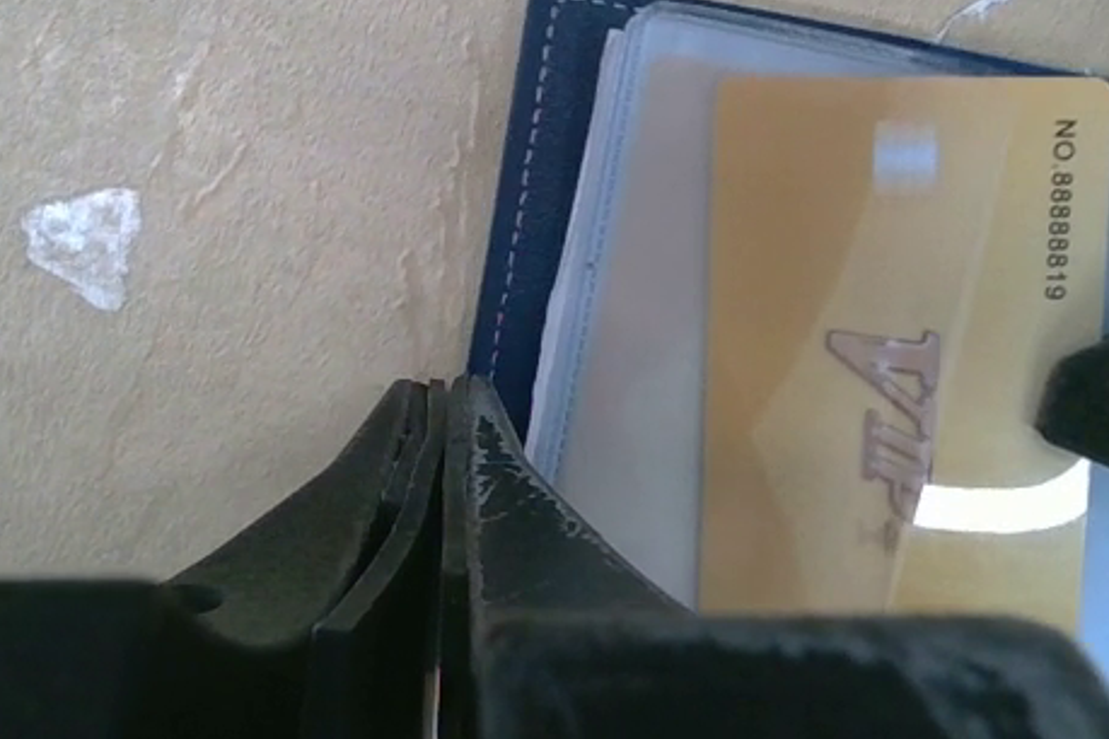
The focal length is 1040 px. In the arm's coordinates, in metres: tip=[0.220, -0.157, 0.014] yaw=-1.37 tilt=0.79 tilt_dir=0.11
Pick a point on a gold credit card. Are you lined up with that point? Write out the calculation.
Gold credit card: at (909, 191)
Where the gripper would land if it went straight down: (445, 395)
Gap right in the picture ≈ 0.064 m
Gap up in the picture ≈ 0.030 m
Picture right, in the arm's axes = (cos(yaw), sin(yaw)) = (cos(-1.37), sin(-1.37)) = (0.199, -0.980)
Picture up, in the arm's axes = (-sin(yaw), cos(yaw)) = (0.980, 0.199)
Move = gap right × picture right + gap up × picture up = 0.064 × (0.199, -0.980) + 0.030 × (0.980, 0.199) = (0.042, -0.057) m
New position = tip + move = (0.220, -0.157) + (0.042, -0.057) = (0.262, -0.214) m
Length of the move = √(0.042² + (-0.057)²) = 0.071 m
Lined up (within 0.02 m)? 0.071 ≥ 0.02, so no
